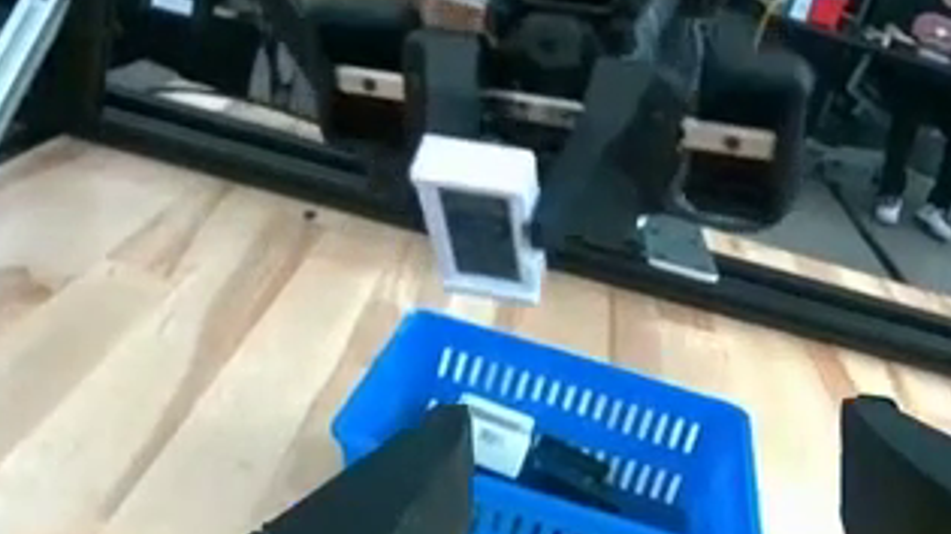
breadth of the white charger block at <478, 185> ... 32mm
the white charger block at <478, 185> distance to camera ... 283mm
